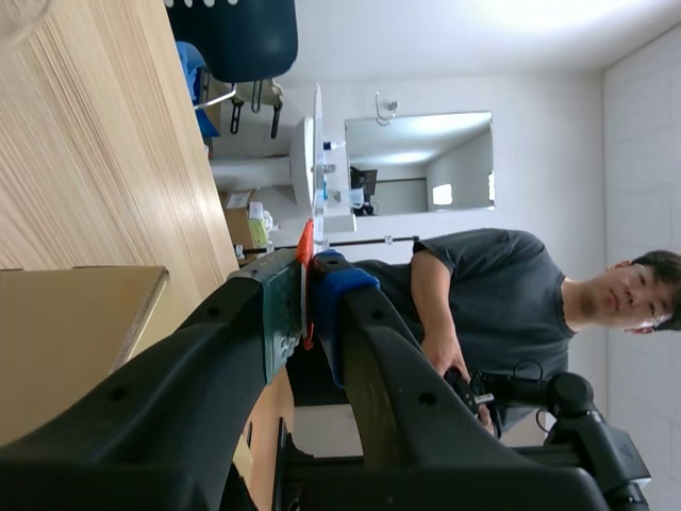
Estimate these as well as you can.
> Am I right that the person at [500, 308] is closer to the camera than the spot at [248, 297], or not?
Nope
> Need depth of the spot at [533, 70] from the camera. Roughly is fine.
226 centimetres
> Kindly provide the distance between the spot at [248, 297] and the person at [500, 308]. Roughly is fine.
108 centimetres
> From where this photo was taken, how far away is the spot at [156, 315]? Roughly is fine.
15 centimetres
